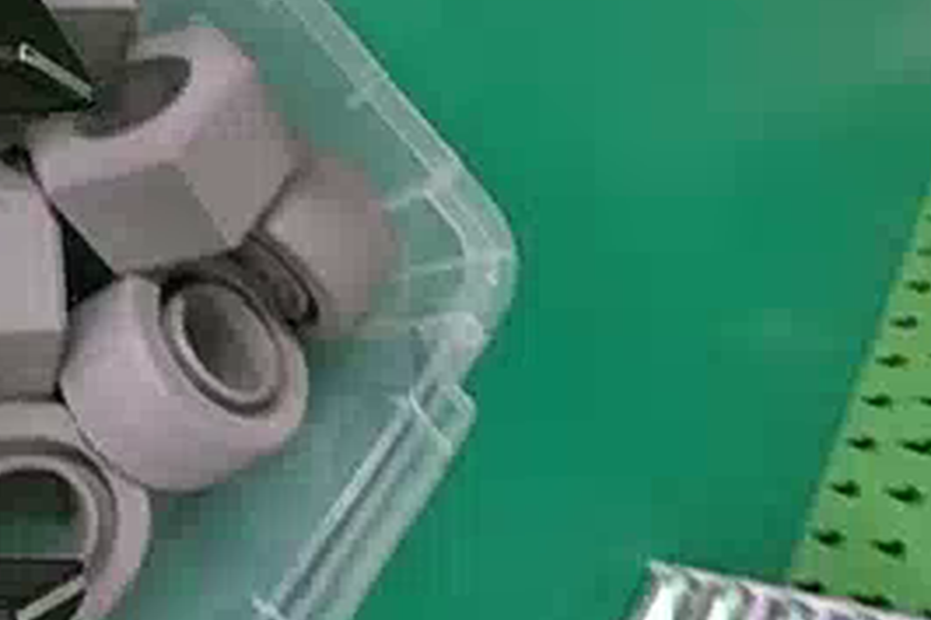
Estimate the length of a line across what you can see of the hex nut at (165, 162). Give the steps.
Real size ≈ 8.4 cm
Edge pixels: (79, 228), (263, 88)
Size in the image = sqrt((263 - 79)^2 + (228 - 88)^2) = 231 px
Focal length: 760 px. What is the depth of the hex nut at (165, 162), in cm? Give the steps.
Depth = focal length * real size / size in the image = 760 * 8.4 / 231 = 27.6 cm
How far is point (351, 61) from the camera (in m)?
0.296
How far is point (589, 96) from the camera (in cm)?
56.8
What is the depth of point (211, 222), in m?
0.275
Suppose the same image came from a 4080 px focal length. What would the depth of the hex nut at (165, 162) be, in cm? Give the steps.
Depth = focal length * real size / size in the image = 4080 * 8.4 / 231 = 148.4 cm
